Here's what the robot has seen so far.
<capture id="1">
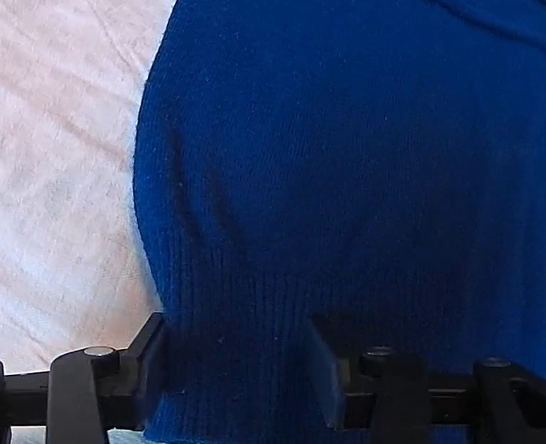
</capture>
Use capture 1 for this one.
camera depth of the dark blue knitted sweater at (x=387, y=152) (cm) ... 23
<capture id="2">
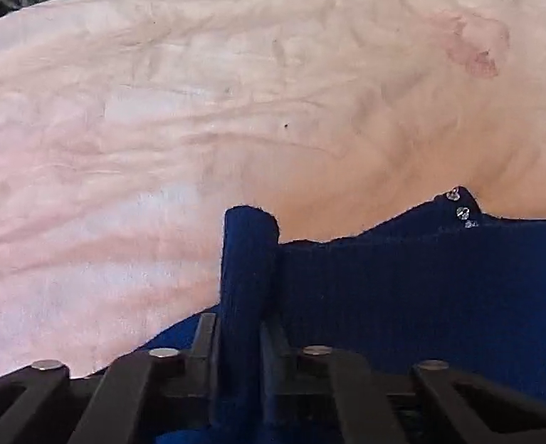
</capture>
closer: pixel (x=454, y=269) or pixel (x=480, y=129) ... pixel (x=454, y=269)
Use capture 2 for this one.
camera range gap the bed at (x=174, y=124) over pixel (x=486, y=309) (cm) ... 9
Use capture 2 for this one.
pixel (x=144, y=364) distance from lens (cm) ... 10
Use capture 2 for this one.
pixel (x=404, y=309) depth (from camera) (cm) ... 16
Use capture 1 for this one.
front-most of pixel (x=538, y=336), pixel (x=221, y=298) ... pixel (x=221, y=298)
